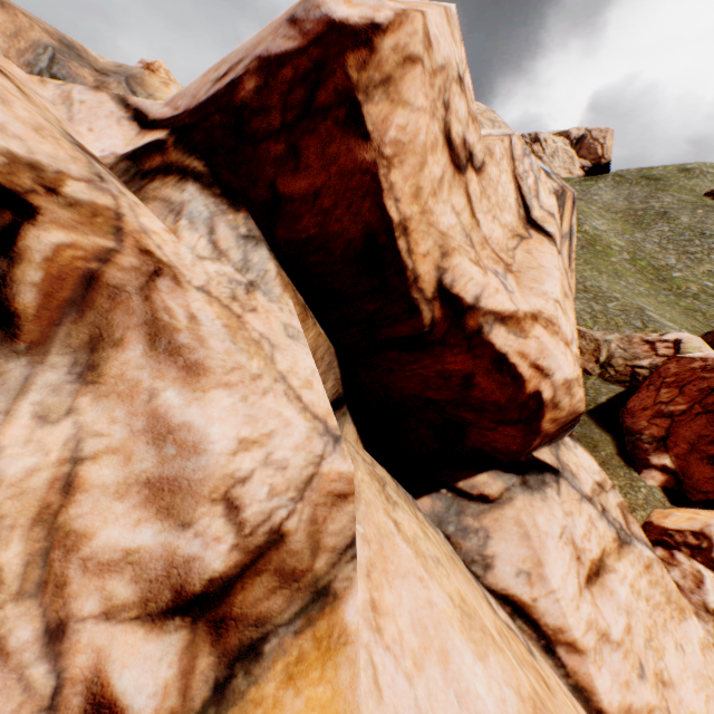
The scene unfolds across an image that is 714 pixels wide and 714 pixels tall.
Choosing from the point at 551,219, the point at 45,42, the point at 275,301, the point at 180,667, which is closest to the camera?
the point at 180,667

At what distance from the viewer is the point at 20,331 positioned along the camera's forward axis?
10.1ft

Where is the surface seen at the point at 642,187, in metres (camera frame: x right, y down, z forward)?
(53.40, -31.66, 66.88)

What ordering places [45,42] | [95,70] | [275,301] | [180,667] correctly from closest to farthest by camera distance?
1. [180,667]
2. [275,301]
3. [45,42]
4. [95,70]

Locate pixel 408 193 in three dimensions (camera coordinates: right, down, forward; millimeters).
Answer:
(799, -2518, 5500)

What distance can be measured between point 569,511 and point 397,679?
578 cm

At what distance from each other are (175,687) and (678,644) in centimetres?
973

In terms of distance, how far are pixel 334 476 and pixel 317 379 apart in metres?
1.24

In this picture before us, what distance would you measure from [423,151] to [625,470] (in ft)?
51.3

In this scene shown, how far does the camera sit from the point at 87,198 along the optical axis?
3.77 metres

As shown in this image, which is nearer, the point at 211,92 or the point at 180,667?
the point at 180,667

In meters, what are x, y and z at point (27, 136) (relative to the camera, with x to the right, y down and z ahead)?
(-3.32, -2.22, 3.59)

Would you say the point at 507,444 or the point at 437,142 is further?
the point at 507,444

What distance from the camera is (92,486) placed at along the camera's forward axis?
10.4ft

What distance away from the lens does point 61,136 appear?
165 inches

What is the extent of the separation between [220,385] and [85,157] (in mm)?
3248

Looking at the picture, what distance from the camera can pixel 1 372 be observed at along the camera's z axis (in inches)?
120

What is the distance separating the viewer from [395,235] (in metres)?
5.50

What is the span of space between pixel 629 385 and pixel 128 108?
78.7 ft

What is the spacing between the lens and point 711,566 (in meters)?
10.1

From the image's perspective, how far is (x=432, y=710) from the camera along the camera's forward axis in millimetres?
3701

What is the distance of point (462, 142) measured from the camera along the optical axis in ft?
21.3

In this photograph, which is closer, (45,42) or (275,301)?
(275,301)
